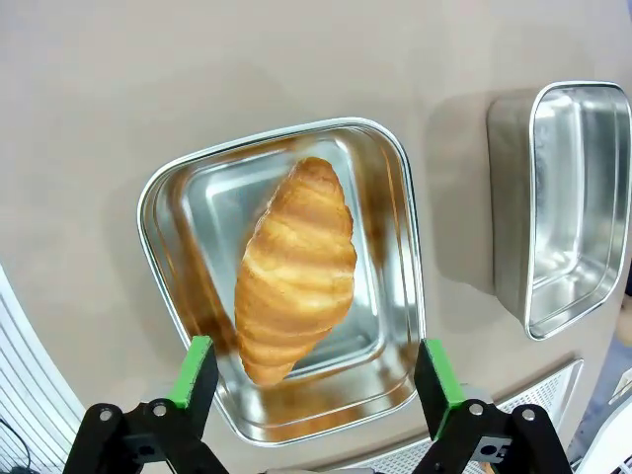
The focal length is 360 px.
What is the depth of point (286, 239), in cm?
18.1
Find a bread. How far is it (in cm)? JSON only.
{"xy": [294, 276], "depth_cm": 18.1}
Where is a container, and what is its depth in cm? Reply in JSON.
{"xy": [202, 202], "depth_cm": 20.0}
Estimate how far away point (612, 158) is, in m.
0.21
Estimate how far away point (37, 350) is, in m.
0.21
